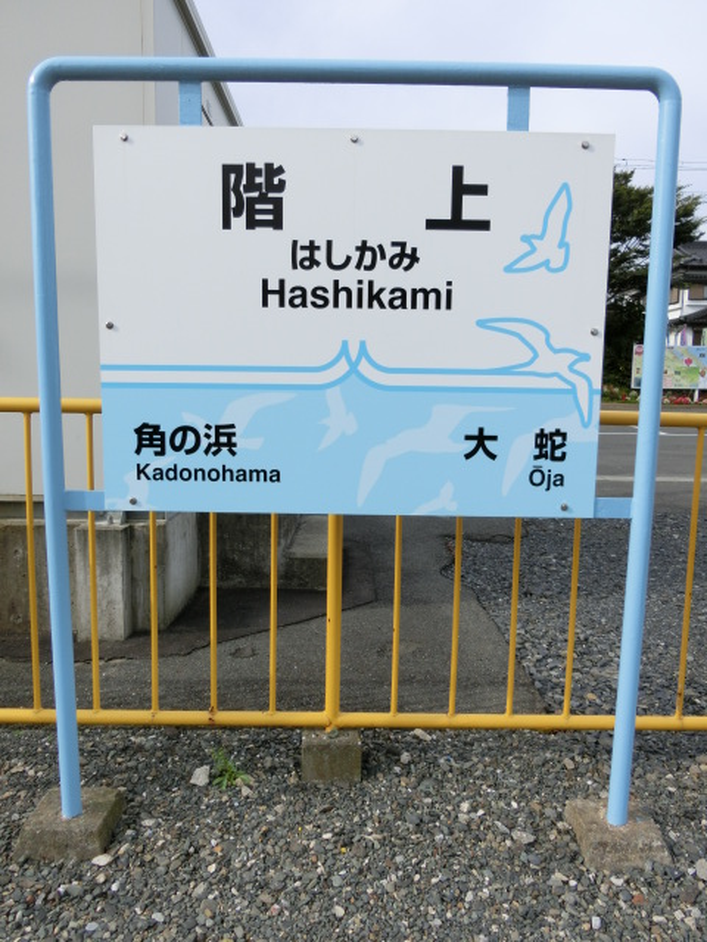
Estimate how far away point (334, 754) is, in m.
2.077
